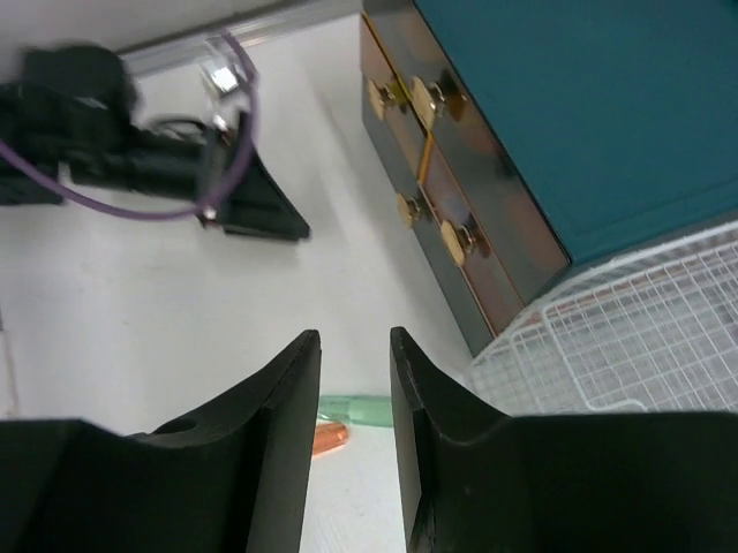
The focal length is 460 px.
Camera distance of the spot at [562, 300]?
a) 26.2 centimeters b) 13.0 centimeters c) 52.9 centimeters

a

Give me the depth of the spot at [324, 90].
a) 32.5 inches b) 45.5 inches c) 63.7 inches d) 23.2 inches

d

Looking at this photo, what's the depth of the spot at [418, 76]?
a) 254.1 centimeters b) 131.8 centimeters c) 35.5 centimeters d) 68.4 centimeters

c

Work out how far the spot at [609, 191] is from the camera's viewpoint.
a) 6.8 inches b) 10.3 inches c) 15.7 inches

b

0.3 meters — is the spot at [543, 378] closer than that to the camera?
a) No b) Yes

a

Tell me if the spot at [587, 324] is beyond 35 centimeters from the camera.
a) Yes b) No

a

